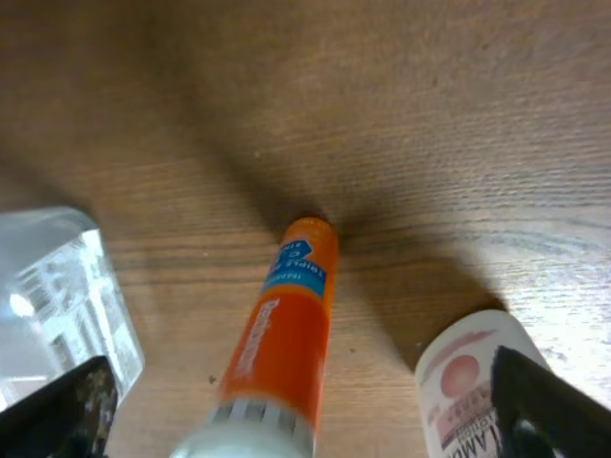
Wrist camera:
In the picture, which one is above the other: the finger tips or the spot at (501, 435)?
The finger tips.

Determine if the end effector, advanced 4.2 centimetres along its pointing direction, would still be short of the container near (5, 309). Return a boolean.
True

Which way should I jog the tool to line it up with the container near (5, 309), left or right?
Left.

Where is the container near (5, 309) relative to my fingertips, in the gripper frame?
10.5 centimetres to the left, then 2.1 centimetres down, then 5.4 centimetres forward.

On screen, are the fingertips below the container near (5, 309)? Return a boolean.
True.

